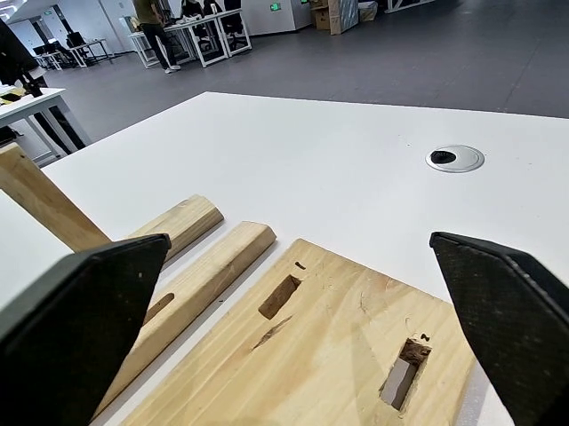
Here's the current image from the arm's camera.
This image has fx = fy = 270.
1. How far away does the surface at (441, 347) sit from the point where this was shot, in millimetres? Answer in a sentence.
From the lens, the surface at (441, 347) is about 142 millimetres away.
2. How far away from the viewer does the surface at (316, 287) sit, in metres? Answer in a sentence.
The camera sees the surface at (316, 287) at a depth of 0.187 metres.
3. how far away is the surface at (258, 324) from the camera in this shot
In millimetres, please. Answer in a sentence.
Seen from the camera, the surface at (258, 324) lies at a depth of 175 millimetres.
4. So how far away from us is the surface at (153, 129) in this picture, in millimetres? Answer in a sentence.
The surface at (153, 129) lies at roughly 607 millimetres from the camera.
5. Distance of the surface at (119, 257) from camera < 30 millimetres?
Nope.
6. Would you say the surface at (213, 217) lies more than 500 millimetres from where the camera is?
Nope.
